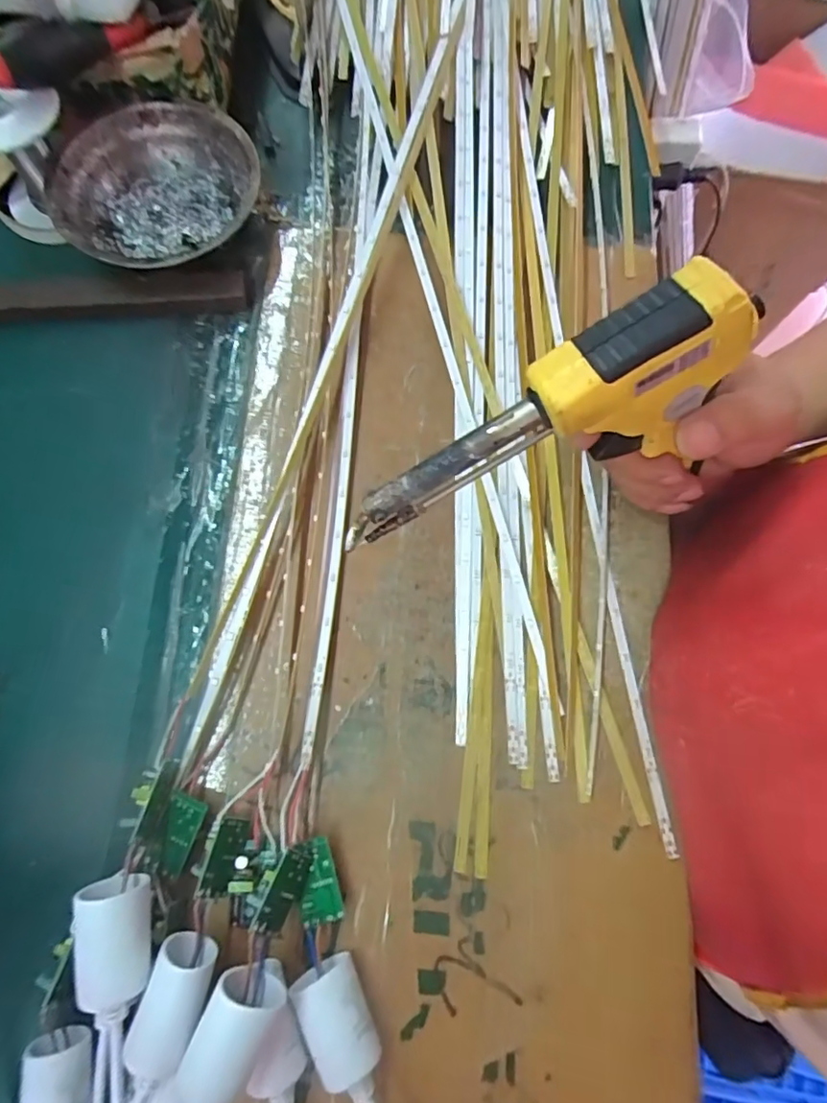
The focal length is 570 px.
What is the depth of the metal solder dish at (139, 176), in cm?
37.1
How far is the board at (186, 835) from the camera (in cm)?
28.4
